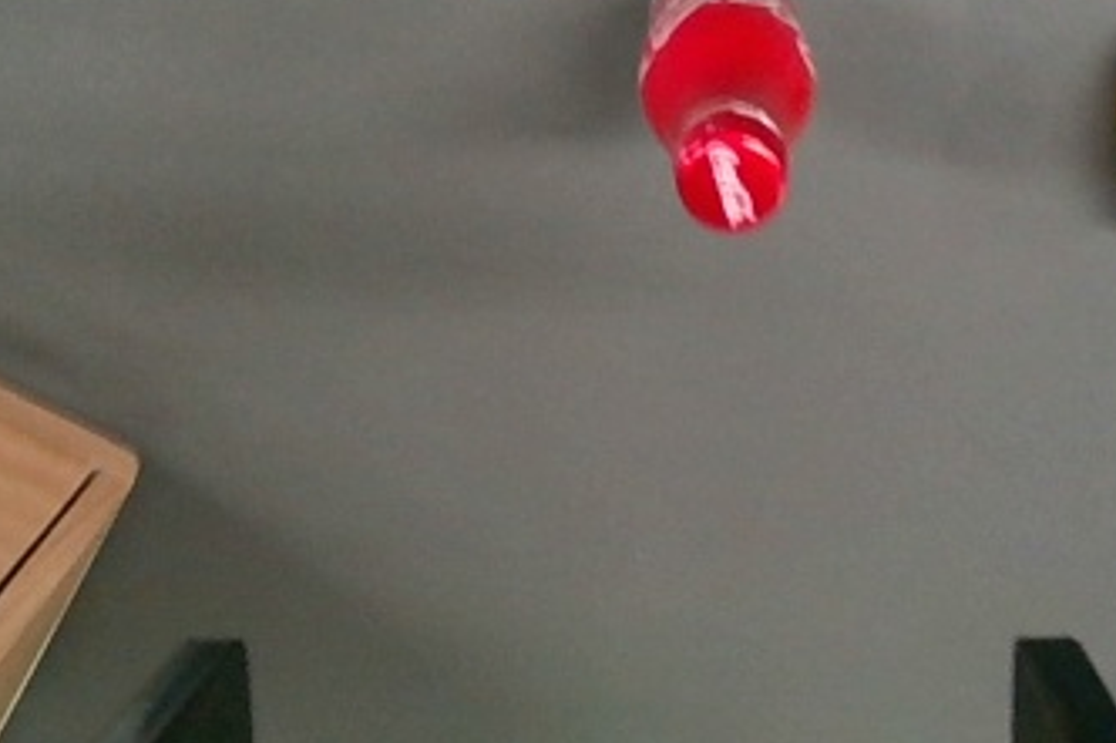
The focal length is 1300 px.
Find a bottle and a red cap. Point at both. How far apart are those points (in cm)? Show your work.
Bottle: at (724, 75), depth ≈ 33.3 cm
Red cap: at (731, 159), depth ≈ 30.5 cm
Offset in the image plane ≈ 2.3 cm
Depth offset = 33.3 − 30.5 = 2.8 cm
Distance = √(offset in the image plane² + depth offset²) = √(2.3² + 2.8²) = 3.6 cm
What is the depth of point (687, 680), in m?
0.601
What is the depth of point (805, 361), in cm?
53.4
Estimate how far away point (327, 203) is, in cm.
50.9
